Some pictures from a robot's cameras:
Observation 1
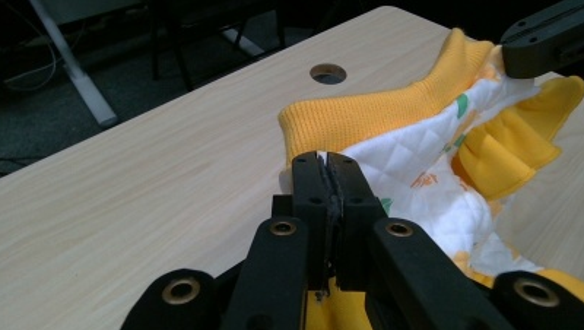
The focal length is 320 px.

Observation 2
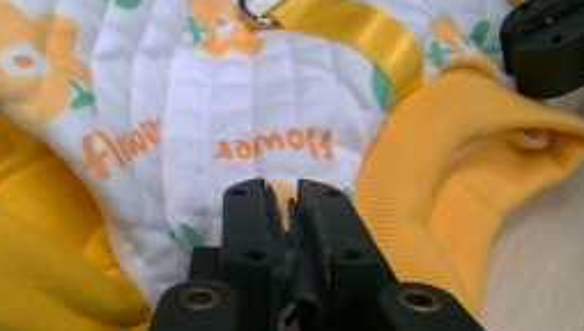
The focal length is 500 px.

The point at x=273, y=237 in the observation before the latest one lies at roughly 6.6 cm from the camera.
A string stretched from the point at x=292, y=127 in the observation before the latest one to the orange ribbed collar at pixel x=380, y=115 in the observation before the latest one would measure 3.0 cm.
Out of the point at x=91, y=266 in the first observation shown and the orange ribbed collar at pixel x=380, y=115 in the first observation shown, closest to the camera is the orange ribbed collar at pixel x=380, y=115 in the first observation shown.
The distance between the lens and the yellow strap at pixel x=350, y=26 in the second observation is 14.2 cm.
